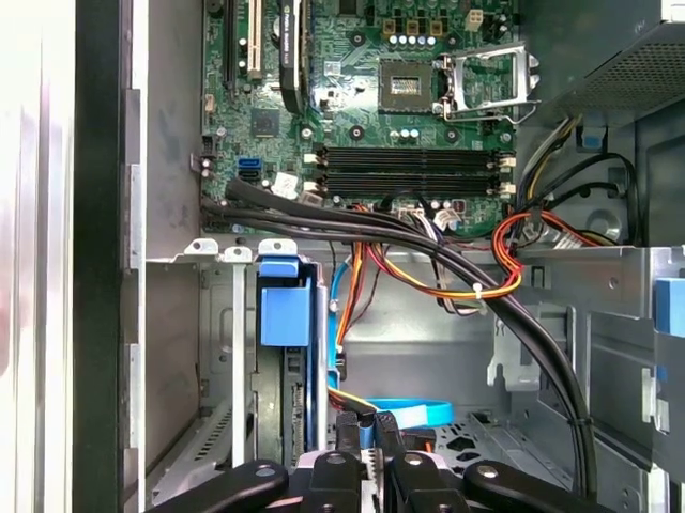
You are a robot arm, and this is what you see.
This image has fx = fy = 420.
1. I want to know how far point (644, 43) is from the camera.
Around 21.5 centimetres
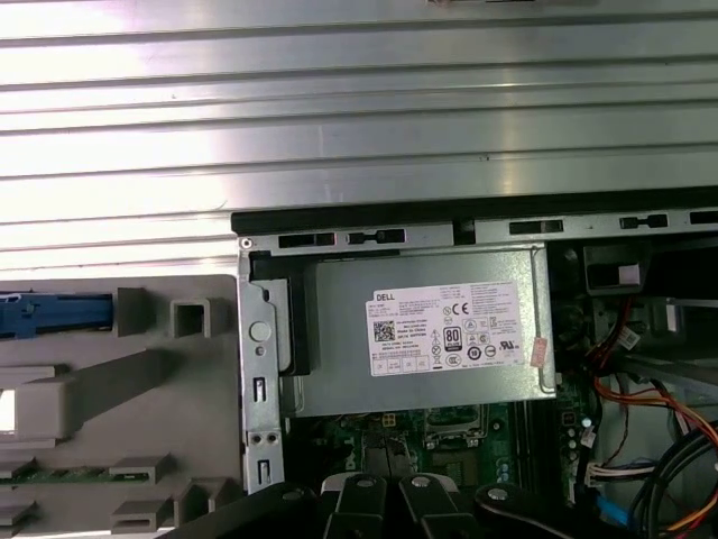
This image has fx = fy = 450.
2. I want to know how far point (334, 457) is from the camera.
Around 35.4 centimetres
